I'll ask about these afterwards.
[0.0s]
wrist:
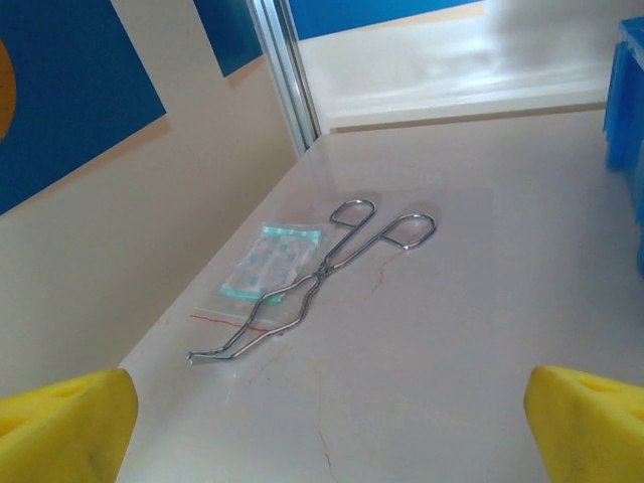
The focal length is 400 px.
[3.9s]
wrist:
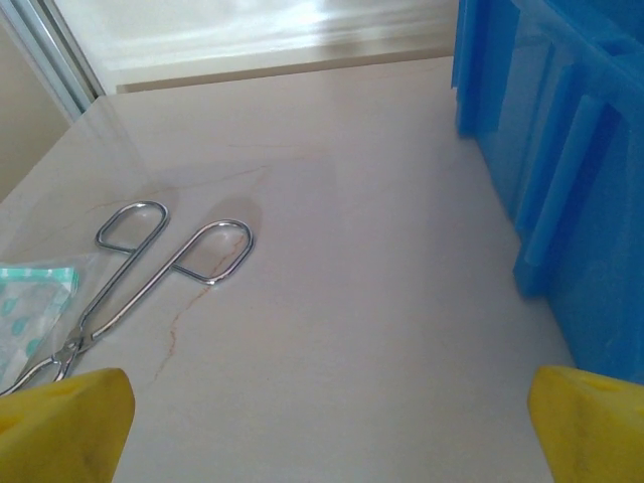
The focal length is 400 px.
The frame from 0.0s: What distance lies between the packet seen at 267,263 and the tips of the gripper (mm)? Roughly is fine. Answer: 268 mm
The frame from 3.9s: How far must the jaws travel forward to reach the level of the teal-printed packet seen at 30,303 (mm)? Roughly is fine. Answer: 109 mm
